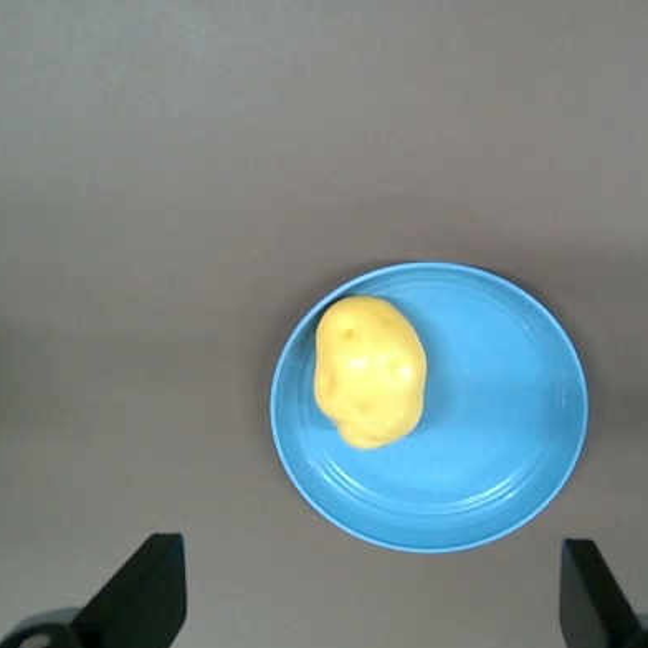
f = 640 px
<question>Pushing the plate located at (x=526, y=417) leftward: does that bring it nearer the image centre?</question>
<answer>Yes.</answer>
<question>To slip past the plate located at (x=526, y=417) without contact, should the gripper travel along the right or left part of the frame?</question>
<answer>Left.</answer>
